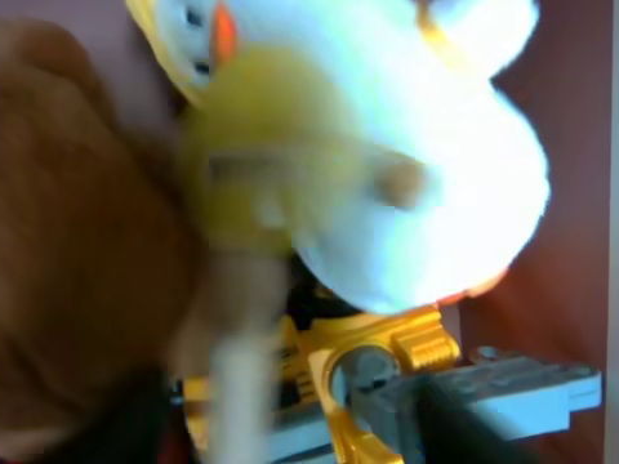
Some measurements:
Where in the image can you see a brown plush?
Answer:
(8, 258)
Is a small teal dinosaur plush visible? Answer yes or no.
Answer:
no
